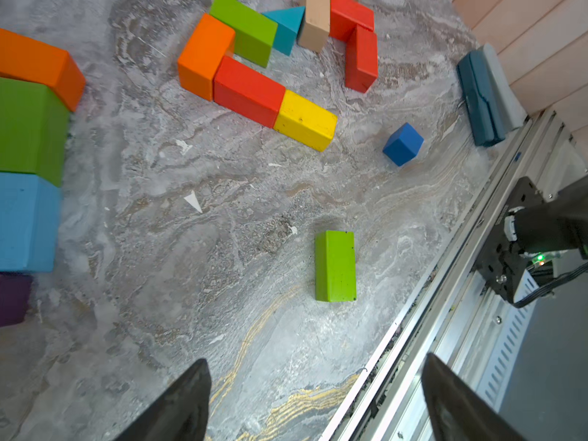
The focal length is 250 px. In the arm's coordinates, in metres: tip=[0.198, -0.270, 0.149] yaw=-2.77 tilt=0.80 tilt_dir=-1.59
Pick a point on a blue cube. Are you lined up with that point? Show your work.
Blue cube: pixel (402, 143)
Spot straight below the gripper: (260, 325)
Offset right in the image ≈ 0.147 m
Offset up in the image ≈ 0.182 m
Image right, in the arm's axes = (cos(yaw), sin(yaw)) = (cos(-2.77), sin(-2.77)) = (-0.932, -0.363)
Image up, in the arm's axes = (-sin(yaw), cos(yaw)) = (0.363, -0.932)
Move = offset right · image right + offset up · image up = 0.147 · (-0.932, -0.363) + 0.182 · (0.363, -0.932) = (-0.071, -0.223) m
Target = tip + move = (0.198, -0.270) + (-0.071, -0.223) = (0.127, -0.493) m
Distance to move = √((-0.071)² + (-0.223)²) = 0.234 m
Lined up (within 0.02 m)? 0.234 ≥ 0.02, so no
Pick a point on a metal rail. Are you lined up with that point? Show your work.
Metal rail: pixel (447, 305)
Spot straight below the gripper: (260, 325)
Offset right in the image ≈ 0.225 m
Offset up in the image ≈ 0.012 m
Image right, in the arm's axes = (cos(yaw), sin(yaw)) = (cos(-2.77), sin(-2.77)) = (-0.932, -0.363)
Image up, in the arm's axes = (-sin(yaw), cos(yaw)) = (0.363, -0.932)
Move = offset right · image right + offset up · image up = 0.225 · (-0.932, -0.363) + 0.012 · (0.363, -0.932) = (-0.205, -0.093) m
Target = tip + move = (0.198, -0.270) + (-0.205, -0.093) = (-0.007, -0.363) m
Distance to move = √((-0.205)² + (-0.093)²) = 0.225 m
Lined up (within 0.02 m)? 0.225 ≥ 0.02, so no
